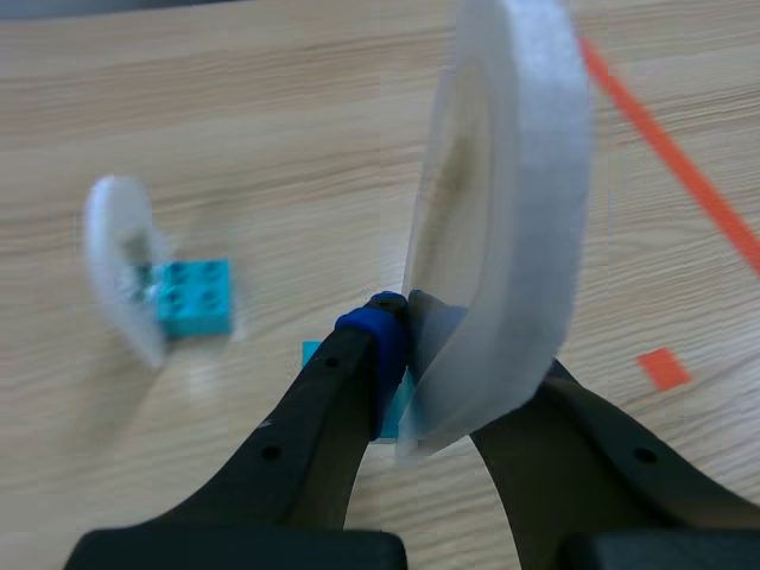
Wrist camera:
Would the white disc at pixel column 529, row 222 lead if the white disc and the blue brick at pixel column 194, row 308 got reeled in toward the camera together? yes
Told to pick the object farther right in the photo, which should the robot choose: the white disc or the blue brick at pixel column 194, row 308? the white disc
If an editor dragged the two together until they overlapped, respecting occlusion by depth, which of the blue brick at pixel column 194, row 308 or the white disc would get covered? the blue brick
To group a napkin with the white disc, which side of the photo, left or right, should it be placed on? right
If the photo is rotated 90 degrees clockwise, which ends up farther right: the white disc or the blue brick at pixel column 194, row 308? the white disc
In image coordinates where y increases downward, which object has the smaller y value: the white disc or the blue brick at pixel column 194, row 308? the white disc
